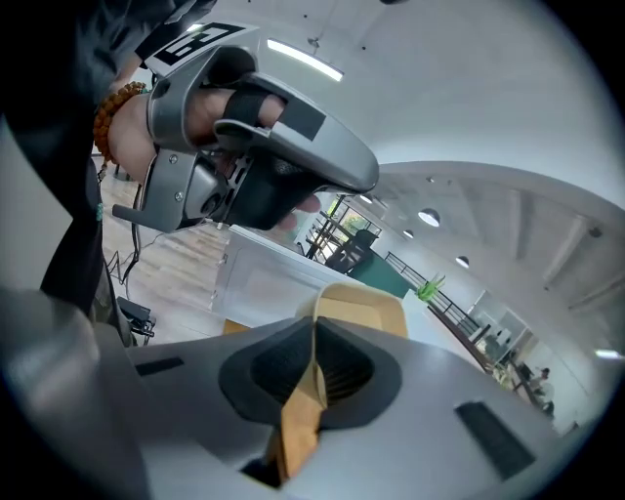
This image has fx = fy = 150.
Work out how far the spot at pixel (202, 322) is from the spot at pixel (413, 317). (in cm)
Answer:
About 133.9 cm.
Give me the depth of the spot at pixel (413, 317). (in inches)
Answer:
About 13.4 in.
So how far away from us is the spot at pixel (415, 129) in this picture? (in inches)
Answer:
About 57.7 in.
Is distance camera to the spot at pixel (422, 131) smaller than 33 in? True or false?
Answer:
False.
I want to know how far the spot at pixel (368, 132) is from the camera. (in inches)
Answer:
About 104.8 in.
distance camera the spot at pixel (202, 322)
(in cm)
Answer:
About 91.6 cm.
